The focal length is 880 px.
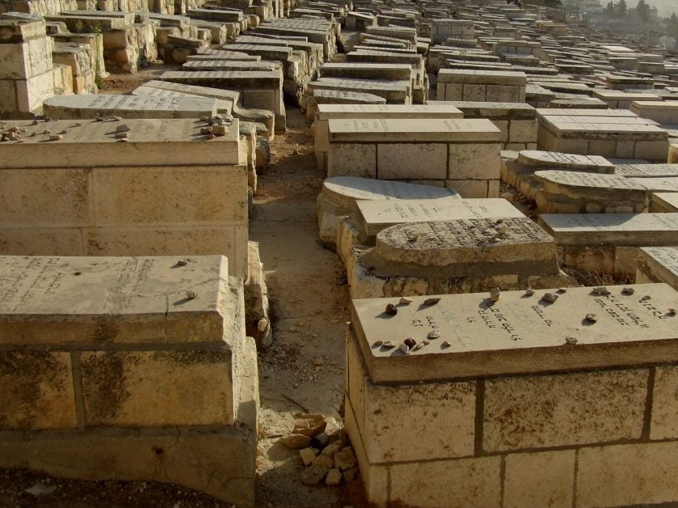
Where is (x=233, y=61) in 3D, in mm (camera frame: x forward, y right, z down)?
(9762, -1175, -2157)

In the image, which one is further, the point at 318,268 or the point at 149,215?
the point at 318,268

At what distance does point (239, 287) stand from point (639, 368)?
5.12 ft

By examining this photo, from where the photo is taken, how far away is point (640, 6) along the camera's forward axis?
5520 cm

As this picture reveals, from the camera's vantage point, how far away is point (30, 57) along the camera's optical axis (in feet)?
20.2

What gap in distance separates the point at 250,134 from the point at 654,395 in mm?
4958

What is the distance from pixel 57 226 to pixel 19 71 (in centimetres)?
213

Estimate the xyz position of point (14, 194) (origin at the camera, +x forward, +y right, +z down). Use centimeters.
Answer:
(430, -158, -29)

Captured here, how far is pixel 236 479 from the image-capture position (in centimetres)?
291

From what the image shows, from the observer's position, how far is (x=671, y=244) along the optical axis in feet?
18.4

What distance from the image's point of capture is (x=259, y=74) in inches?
353

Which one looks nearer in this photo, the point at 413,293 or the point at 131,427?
the point at 131,427

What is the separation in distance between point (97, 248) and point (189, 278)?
5.10 feet

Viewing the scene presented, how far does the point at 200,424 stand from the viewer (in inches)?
115

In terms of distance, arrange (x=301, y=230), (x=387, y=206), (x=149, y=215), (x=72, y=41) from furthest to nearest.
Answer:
(x=72, y=41) → (x=301, y=230) → (x=387, y=206) → (x=149, y=215)

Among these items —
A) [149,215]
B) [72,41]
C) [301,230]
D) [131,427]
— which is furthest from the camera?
[72,41]

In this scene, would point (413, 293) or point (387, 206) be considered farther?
point (387, 206)

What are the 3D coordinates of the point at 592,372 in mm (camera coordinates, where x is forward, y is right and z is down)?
(2905, 844, 395)

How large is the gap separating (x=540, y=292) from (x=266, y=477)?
123 centimetres

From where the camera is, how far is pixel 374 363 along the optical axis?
2824 millimetres

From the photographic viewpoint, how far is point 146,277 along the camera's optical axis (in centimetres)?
307

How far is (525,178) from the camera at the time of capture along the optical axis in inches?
274

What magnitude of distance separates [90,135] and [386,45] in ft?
29.4
